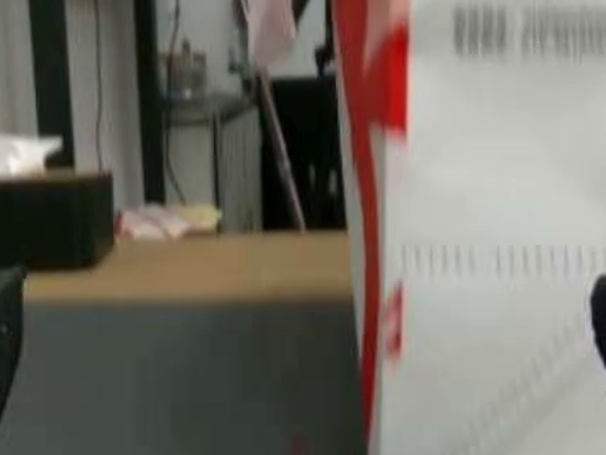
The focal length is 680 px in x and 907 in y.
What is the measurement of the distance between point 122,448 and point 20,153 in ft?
1.467

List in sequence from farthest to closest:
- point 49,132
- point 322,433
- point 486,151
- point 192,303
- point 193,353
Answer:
point 49,132 > point 192,303 > point 193,353 > point 322,433 > point 486,151

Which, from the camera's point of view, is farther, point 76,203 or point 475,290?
point 76,203

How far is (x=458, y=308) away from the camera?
25.8cm

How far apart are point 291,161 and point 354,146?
95.89 inches

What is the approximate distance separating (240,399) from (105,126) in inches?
36.37

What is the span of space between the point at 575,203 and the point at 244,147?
2.102 m

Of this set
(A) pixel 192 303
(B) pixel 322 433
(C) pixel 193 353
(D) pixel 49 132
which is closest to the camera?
(B) pixel 322 433

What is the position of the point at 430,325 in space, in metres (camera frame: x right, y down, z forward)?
(0.048, 0.028, 0.260)

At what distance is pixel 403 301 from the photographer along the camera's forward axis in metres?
0.260

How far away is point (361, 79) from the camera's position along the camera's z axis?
11.61 inches

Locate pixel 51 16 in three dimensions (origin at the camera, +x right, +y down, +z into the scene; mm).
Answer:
(-355, -222, 932)

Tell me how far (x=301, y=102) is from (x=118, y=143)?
1.451 m

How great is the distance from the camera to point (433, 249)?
25.6cm

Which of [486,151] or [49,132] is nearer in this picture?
[486,151]

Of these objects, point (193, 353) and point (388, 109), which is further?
point (193, 353)

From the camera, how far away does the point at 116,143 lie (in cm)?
131.5

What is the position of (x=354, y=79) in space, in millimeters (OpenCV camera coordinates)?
(23, -50, 311)

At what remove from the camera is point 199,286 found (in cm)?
64.1

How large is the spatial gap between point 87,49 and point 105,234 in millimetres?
493

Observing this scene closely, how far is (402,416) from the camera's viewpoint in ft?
0.874

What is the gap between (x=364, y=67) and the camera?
0.290 meters

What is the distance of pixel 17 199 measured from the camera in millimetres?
680
